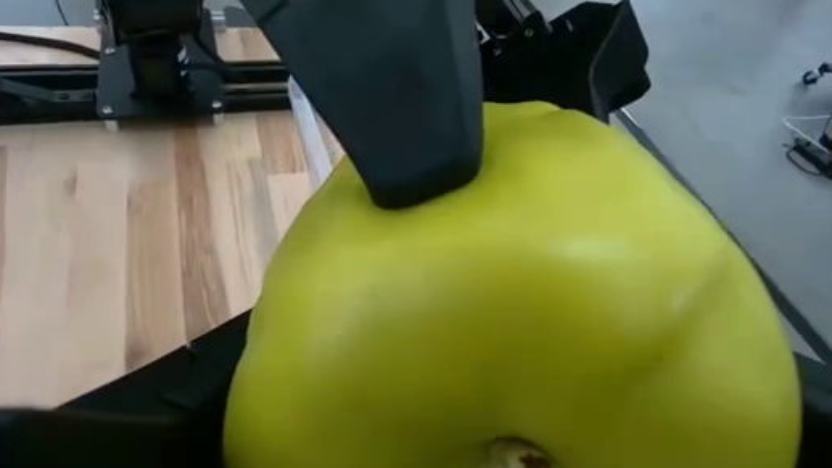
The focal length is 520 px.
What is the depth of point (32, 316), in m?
0.41
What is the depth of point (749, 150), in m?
2.37
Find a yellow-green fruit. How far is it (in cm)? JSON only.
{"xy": [517, 343], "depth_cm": 5.4}
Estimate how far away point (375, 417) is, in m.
0.06
